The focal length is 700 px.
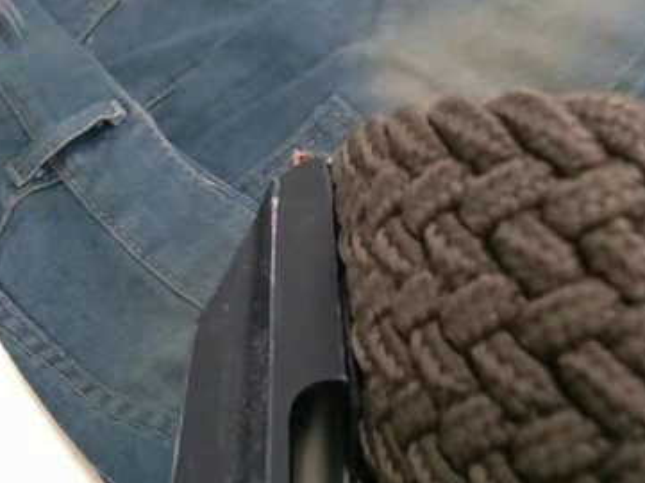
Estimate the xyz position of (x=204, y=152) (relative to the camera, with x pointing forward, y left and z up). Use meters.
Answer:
(0.298, 0.051, 0.038)

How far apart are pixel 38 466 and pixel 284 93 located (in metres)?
0.178

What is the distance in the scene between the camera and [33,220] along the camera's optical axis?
29.3cm

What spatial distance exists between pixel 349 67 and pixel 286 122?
41mm

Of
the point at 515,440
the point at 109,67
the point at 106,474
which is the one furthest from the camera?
the point at 109,67

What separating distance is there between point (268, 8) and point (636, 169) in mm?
304

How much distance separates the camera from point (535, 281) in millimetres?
61

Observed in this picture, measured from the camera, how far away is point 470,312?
0.203ft

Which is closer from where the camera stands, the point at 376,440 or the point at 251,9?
the point at 376,440

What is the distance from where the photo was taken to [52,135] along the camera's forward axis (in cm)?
30.7

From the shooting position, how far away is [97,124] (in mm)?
303

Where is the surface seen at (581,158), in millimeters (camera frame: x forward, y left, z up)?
(62, -23, 7)

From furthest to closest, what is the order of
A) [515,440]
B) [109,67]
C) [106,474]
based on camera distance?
1. [109,67]
2. [106,474]
3. [515,440]

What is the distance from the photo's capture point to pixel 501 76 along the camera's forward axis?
0.306m

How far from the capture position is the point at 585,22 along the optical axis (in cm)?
31.3

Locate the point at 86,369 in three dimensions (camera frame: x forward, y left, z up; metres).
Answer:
(0.261, 0.087, -0.047)

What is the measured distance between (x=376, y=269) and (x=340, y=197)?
0.045 ft

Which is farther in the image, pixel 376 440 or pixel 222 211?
pixel 222 211

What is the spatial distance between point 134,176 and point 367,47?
121 mm

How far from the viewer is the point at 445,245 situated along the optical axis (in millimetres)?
64

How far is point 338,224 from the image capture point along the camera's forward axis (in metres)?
0.077

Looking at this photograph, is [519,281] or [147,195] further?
[147,195]

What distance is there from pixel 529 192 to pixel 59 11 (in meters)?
0.385
